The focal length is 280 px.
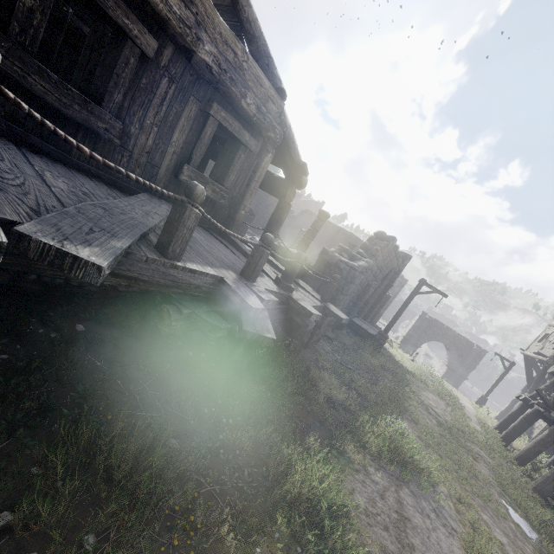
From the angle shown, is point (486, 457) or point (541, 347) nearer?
point (486, 457)

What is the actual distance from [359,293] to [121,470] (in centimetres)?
1256

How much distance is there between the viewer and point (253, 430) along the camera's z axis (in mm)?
4195

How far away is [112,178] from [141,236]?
6.77 ft

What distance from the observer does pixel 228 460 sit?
361 cm

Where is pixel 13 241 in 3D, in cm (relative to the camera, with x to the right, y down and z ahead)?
(-149, -20, 157)

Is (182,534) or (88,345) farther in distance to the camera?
(88,345)

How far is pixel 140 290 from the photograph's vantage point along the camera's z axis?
5535 millimetres

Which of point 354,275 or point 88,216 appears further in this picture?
point 354,275

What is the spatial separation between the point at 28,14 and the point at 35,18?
0.05m

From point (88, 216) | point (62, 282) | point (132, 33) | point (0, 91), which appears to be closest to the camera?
point (0, 91)

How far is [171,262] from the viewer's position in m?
2.71

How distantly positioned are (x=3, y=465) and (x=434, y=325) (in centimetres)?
3671

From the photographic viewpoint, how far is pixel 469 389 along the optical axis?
57.5m

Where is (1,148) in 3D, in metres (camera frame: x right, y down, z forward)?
(-2.62, -1.22, 2.63)

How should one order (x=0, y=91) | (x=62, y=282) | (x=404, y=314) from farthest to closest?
1. (x=404, y=314)
2. (x=62, y=282)
3. (x=0, y=91)

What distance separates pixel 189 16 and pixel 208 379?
17.6 ft

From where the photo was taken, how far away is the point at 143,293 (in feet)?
18.5

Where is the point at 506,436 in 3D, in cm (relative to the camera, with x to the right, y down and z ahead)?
(1119, 778, 1349)

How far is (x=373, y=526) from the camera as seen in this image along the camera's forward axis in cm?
379

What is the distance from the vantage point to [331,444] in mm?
5152

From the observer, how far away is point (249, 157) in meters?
5.87

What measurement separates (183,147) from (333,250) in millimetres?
6268
